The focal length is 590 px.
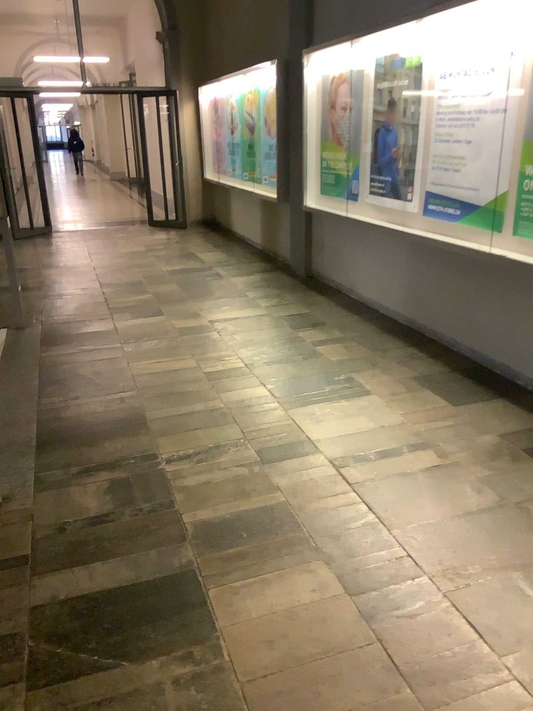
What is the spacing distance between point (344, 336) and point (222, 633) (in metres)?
2.98

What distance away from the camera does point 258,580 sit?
6.87ft

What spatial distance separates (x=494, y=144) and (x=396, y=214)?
1.18 metres

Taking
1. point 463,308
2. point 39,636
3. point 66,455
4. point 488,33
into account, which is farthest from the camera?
point 463,308

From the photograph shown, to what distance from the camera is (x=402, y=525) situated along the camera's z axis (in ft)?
7.79

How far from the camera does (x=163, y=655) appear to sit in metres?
1.80

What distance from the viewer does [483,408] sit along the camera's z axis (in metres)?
3.36

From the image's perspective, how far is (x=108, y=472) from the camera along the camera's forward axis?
2.79m

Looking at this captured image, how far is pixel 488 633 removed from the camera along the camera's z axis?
185cm

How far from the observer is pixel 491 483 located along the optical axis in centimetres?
263

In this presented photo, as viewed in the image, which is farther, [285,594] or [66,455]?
[66,455]

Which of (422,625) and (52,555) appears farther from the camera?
(52,555)

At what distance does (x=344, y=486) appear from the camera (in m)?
2.65

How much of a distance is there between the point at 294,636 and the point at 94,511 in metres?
1.06

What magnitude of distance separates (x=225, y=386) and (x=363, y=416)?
924 mm

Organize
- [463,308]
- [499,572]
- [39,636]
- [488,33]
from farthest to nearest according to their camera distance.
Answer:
1. [463,308]
2. [488,33]
3. [499,572]
4. [39,636]

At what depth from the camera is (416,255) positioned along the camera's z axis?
451 cm

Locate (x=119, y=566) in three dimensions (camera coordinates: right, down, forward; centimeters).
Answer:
(-54, 80, 217)

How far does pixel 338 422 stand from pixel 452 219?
67.1 inches

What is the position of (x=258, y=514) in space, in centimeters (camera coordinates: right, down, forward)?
(-3, 69, 247)

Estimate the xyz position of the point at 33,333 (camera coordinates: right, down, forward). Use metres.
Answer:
(-1.88, -0.12, 4.77)

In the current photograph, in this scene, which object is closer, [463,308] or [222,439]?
[222,439]

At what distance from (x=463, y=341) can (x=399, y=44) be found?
216cm
